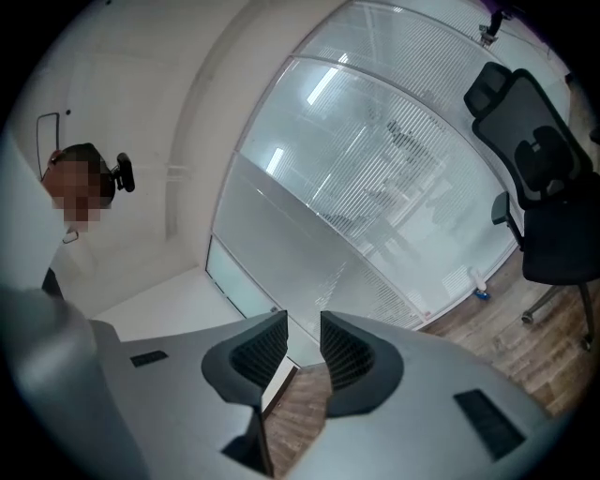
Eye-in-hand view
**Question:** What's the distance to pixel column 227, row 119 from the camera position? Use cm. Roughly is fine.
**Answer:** Approx. 105 centimetres.

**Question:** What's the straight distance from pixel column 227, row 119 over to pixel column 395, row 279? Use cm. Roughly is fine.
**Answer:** Approx. 199 centimetres.

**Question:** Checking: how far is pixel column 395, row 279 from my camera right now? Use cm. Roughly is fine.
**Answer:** Approx. 82 centimetres.

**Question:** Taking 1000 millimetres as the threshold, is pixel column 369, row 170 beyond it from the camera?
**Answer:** No.

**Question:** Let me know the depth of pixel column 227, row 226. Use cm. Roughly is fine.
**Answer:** Approx. 143 centimetres.

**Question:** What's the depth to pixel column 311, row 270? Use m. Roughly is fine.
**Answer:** Approx. 1.09 metres.

